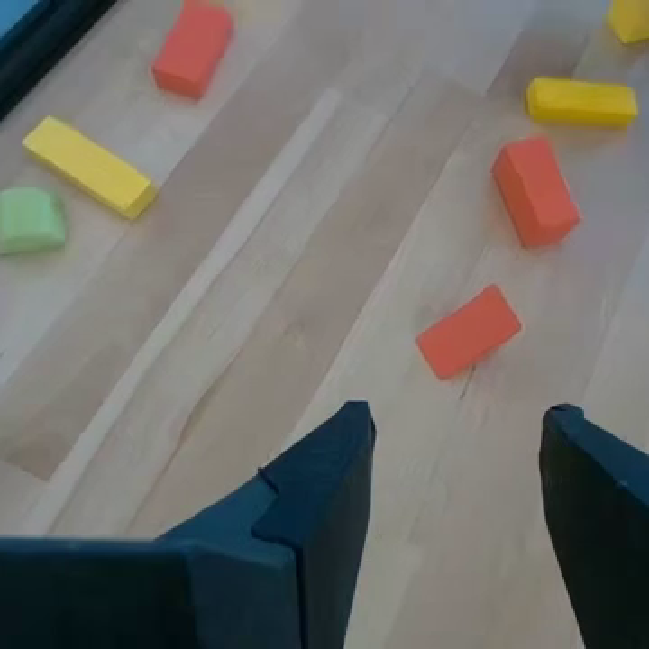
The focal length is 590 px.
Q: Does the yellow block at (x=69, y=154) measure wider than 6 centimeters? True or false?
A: false
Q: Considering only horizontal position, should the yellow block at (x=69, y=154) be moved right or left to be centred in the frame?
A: right
